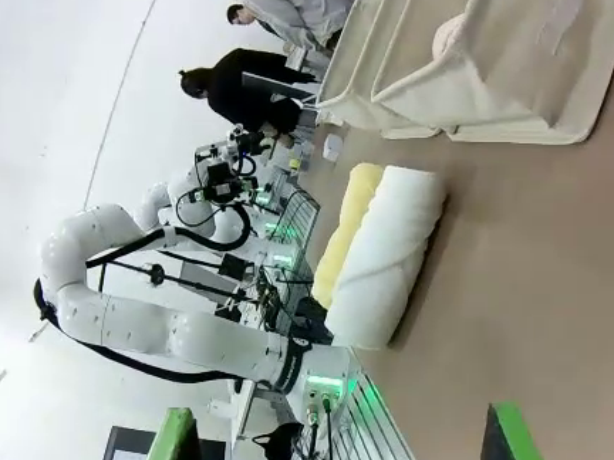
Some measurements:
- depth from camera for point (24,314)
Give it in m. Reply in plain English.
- Looking through the camera, point (24,314) is about 4.556 m away.
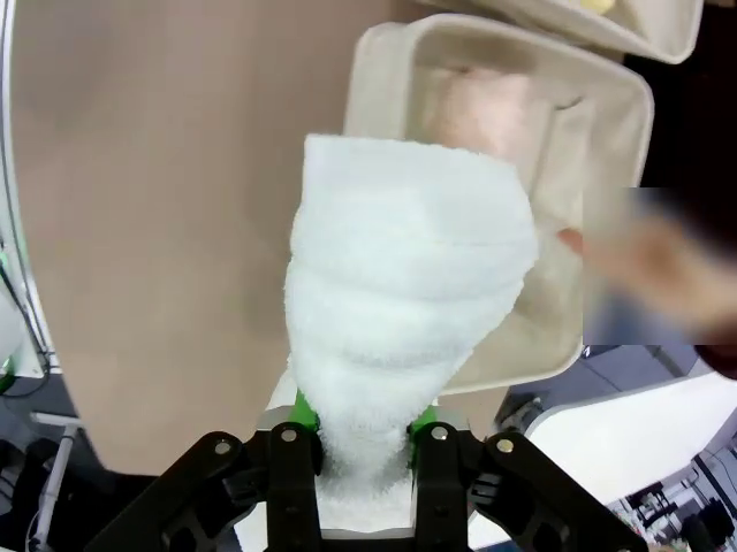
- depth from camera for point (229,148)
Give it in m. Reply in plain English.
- Looking through the camera, point (229,148) is about 0.321 m away.
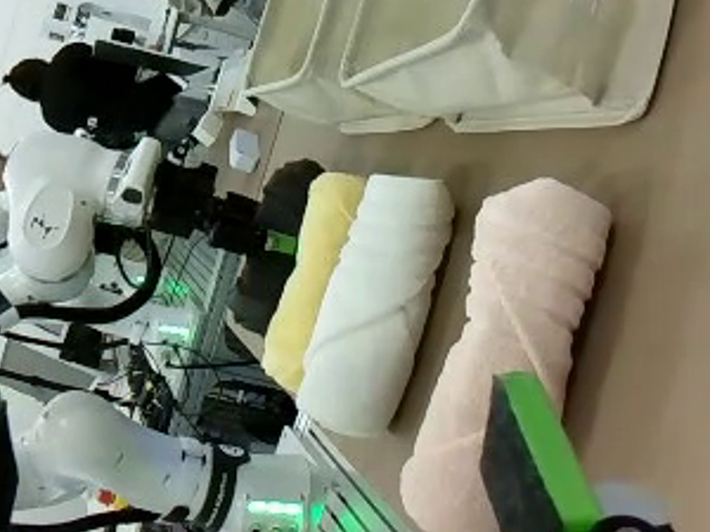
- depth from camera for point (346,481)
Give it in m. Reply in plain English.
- Looking through the camera, point (346,481) is about 1.104 m away.
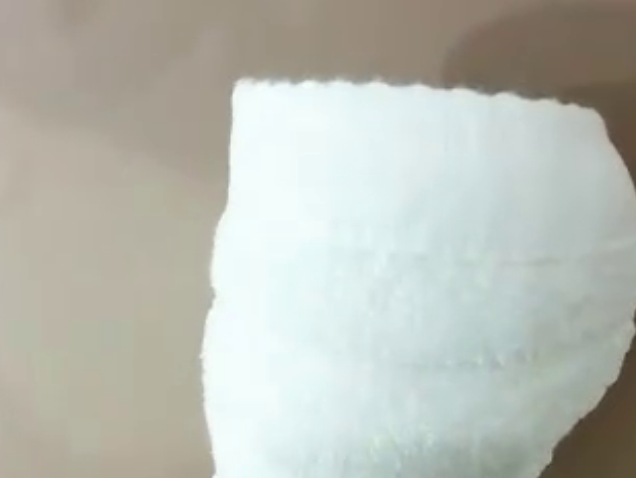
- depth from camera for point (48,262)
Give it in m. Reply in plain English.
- Looking through the camera, point (48,262) is about 0.300 m away.
